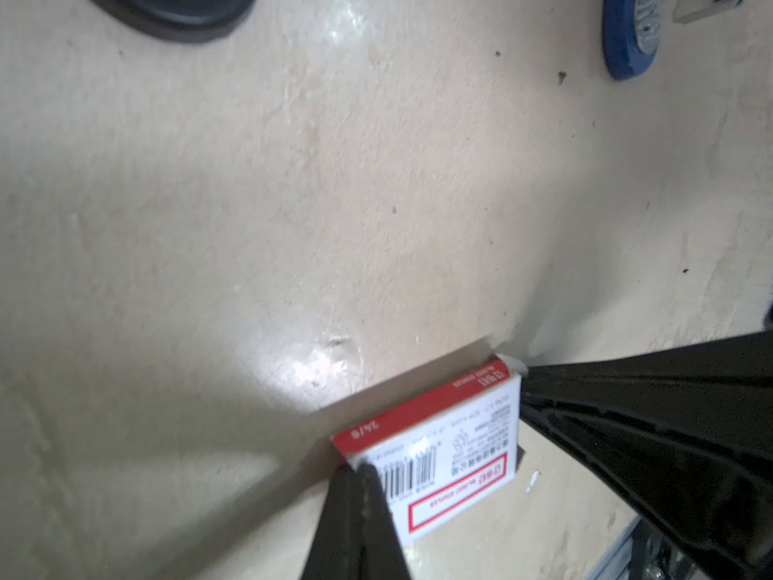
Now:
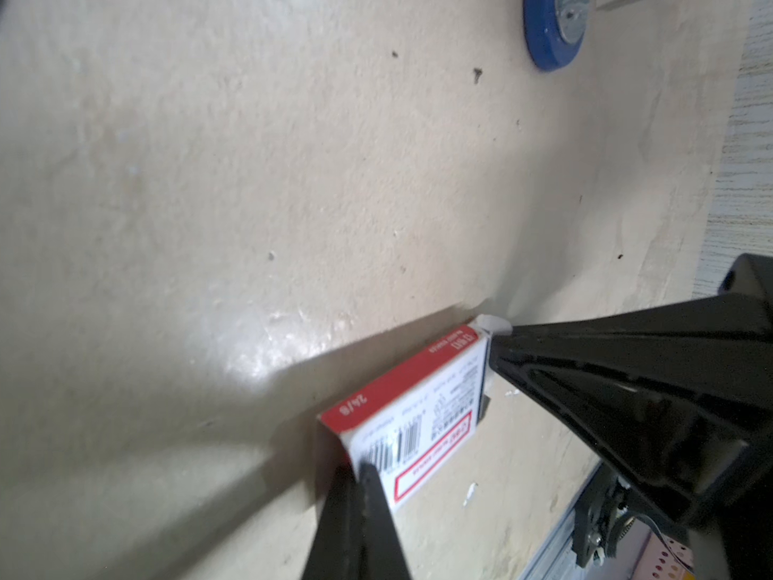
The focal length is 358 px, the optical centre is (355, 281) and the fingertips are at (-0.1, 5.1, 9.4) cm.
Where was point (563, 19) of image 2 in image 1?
[640, 32]
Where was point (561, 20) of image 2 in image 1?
[638, 33]
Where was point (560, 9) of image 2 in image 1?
[637, 23]
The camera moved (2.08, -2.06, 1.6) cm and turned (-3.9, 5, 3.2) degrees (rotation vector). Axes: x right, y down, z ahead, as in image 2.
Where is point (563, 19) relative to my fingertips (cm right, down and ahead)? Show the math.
Match in image 1: (640, 32)
Lens distortion: small
Without the rotation = (640, 32) rotated by (3.9, -5, -3.2) degrees = (590, -4)
Disparity in x = 590 − 563 = 27 px
Pixels from centre = 590 − 355 = 235 px
Depth = (focal length × move right − pixels from centre × move ahead) / disparity = (358 × 2.08 − 235 × 1.6) / 27 = (744.64 − 376) / 27 = 368.64 / 27 = 13.7 cm
Right of the camera ≈ 8.1 cm
Down from the camera ≈ -9.4 cm
Offset = (right, down, depth) − fingertips = (8.1, -9.4, 13.7) − (-0.1, 5.1, 9.4) = (8.2, -14.5, 4.3) cm
Between the fingers? no
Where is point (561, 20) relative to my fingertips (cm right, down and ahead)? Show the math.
Match in image 1: (638, 33)
Lens distortion: small
Without the rotation = (638, 33) rotated by (3.9, -5, -3.2) degrees = (589, -3)
Disparity in x = 589 − 561 = 28 px
Pixels from centre = 589 − 355 = 234 px
Depth = (focal length × move right − pixels from centre × move ahead) / disparity = (358 × 2.08 − 234 × 1.6) / 28 = (744.64 − 374.4) / 28 = 370.24 / 28 = 13.2 cm
Right of the camera ≈ 7.7 cm
Down from the camera ≈ -9.0 cm
Offset = (right, down, depth) − fingertips = (7.7, -9.0, 13.2) − (-0.1, 5.1, 9.4) = (7.8, -14.1, 3.8) cm
Between the fingers? no
